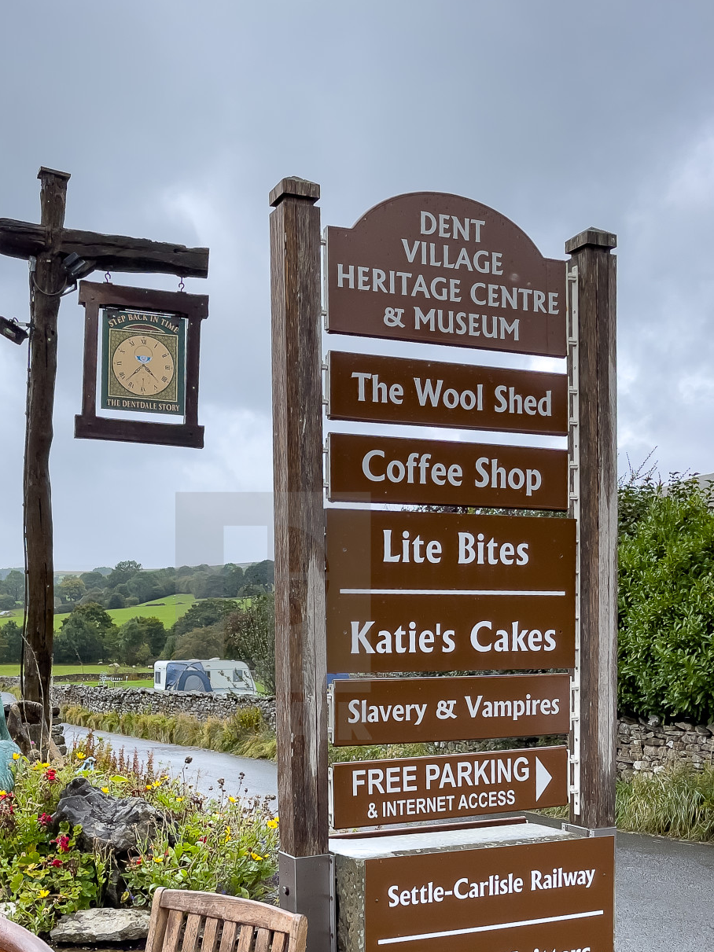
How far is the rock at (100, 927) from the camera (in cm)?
380.9
